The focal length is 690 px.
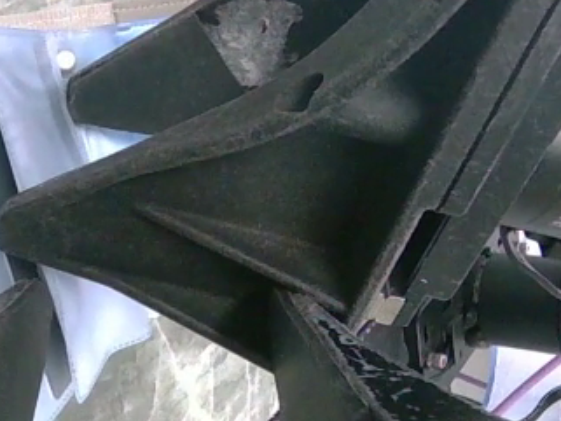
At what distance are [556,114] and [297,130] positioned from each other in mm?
44

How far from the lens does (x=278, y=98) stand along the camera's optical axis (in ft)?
0.397

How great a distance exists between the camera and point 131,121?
198mm

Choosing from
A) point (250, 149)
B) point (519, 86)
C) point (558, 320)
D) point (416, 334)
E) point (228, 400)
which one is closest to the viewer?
point (519, 86)

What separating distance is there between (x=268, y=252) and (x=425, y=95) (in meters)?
0.045

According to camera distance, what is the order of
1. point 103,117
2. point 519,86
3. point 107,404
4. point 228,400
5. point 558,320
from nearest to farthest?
point 519,86 < point 103,117 < point 107,404 < point 228,400 < point 558,320

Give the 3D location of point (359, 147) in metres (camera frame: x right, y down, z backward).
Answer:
(0.014, -0.012, -0.130)

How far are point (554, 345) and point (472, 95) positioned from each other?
37.4 centimetres

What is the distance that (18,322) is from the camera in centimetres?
12.4

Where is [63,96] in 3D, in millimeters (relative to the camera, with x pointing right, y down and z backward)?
(-64, -33, -195)

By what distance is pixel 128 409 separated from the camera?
0.752 ft

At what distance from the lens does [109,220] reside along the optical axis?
14.3 centimetres

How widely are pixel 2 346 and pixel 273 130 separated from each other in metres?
0.061

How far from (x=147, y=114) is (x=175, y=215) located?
0.066 metres

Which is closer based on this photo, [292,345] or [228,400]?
[292,345]

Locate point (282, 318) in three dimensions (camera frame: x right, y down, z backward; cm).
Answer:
(0.0, 2.2, -13.8)

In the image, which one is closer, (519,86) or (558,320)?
(519,86)

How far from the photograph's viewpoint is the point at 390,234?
127 millimetres

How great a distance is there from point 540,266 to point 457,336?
0.228 feet

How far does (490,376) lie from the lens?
1.786 feet

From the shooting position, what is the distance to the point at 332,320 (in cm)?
13.0

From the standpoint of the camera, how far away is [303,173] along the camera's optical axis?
135 mm

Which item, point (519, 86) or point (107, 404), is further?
point (107, 404)
